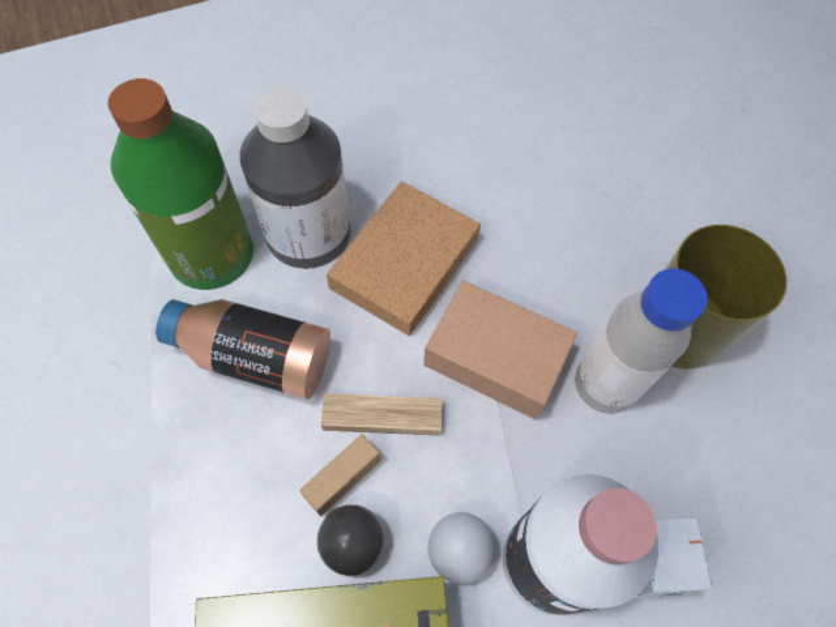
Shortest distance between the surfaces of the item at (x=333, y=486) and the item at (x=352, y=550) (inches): 0.2
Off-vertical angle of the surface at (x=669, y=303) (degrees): 90
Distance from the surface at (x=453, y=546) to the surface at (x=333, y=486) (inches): 3.2
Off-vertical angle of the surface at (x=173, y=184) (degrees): 30
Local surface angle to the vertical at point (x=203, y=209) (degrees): 0
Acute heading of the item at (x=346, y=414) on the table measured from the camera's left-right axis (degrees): 2
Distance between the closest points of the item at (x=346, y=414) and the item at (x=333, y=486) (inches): 0.3
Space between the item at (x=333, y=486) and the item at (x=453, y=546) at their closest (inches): 2.1
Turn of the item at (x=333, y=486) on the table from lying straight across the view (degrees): 44
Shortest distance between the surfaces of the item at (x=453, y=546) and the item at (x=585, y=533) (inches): 0.3
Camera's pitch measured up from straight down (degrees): 26
